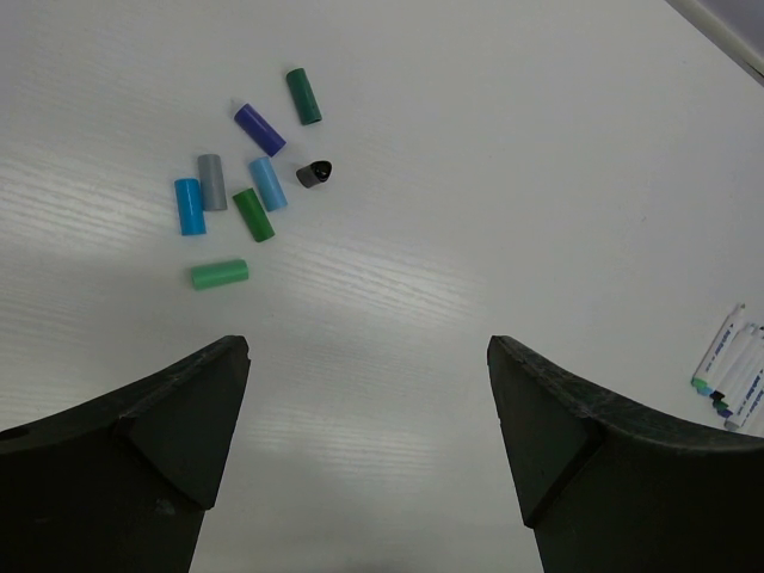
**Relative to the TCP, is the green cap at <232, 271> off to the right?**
No.

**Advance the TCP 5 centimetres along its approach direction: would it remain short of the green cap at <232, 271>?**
Yes.

